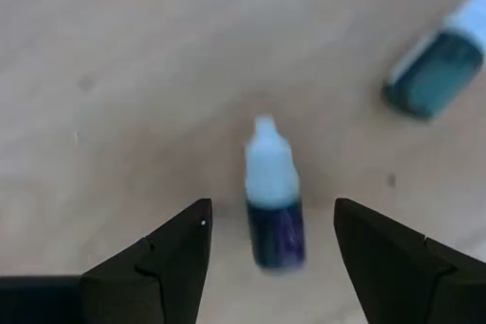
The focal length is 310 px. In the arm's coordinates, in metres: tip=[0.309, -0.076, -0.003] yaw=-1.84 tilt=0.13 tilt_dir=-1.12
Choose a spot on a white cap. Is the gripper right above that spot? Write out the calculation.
White cap: pixel (271, 174)
Spot straight below the gripper: (272, 208)
Gap right in the picture ≈ -0.002 m
Gap up in the picture ≈ 0.015 m
Picture right, in the arm's axes = (cos(yaw), sin(yaw)) = (cos(-1.84), sin(-1.84)) = (-0.266, -0.964)
Picture up, in the arm's axes = (-sin(yaw), cos(yaw)) = (0.964, -0.266)
Move = gap right · picture right + gap up · picture up = -0.002 · (-0.266, -0.964) + 0.015 · (0.964, -0.266) = (0.015, -0.002) m
Goal = tip + move = (0.309, -0.076) + (0.015, -0.002) = (0.324, -0.078) m
Distance to move = √(0.015² + (-0.002)²) = 0.015 m
Lined up (within 0.02 m)? 0.015 < 0.02, so yes
